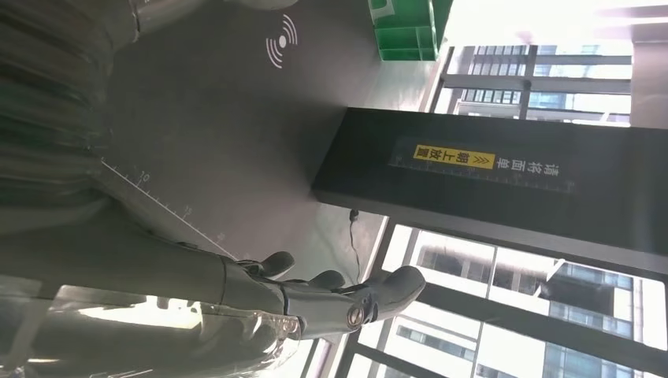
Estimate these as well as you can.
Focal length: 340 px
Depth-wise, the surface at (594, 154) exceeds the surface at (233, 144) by five centimetres.
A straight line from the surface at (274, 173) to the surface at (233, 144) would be seven centimetres long.
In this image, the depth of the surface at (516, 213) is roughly thirty-five centimetres.
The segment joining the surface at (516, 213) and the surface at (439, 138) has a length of twelve centimetres.
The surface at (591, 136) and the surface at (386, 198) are twenty-three centimetres apart.
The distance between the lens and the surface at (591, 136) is thirty-six centimetres.
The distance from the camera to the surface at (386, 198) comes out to forty centimetres.
